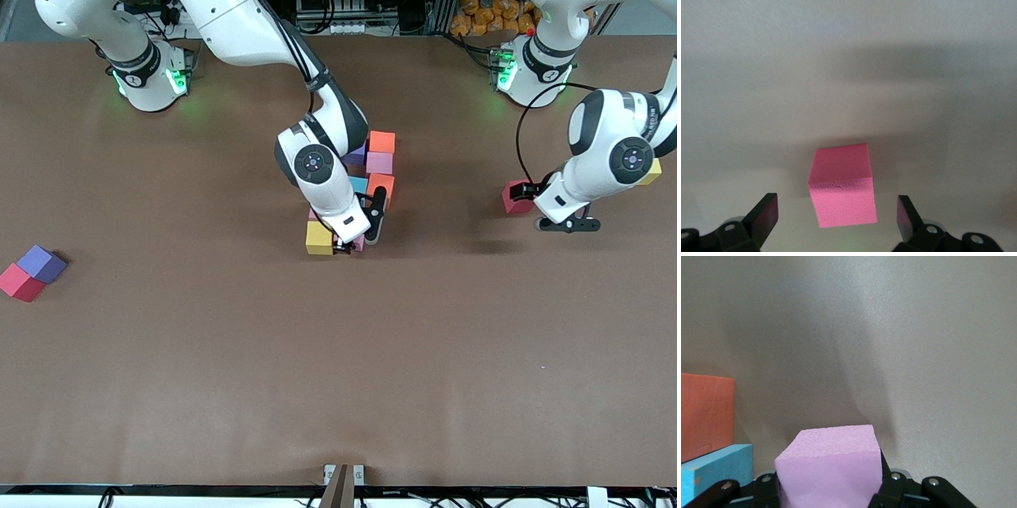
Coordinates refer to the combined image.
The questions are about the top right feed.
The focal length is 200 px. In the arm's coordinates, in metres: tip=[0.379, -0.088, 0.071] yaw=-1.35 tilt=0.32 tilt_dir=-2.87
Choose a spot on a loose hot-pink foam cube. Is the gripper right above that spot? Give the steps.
Loose hot-pink foam cube: at (842, 184)
Going straight down, the gripper lands at: (838, 187)
Offset right in the image ≈ 0.003 m
Offset up in the image ≈ 0.003 m
Image right, in the arm's axes = (cos(yaw), sin(yaw)) = (cos(-1.35), sin(-1.35)) = (0.219, -0.976)
Image up, in the arm's axes = (-sin(yaw), cos(yaw)) = (0.976, 0.219)
Move = offset right × image right + offset up × image up = 0.003 × (0.219, -0.976) + 0.003 × (0.976, 0.219) = (0.004, -0.002) m
New position = tip + move = (0.379, -0.088) + (0.004, -0.002) = (0.383, -0.090) m
Distance to move = √(0.004² + (-0.002)²) = 0.004 m
Lined up (within 0.02 m)? 0.004 < 0.02, so yes
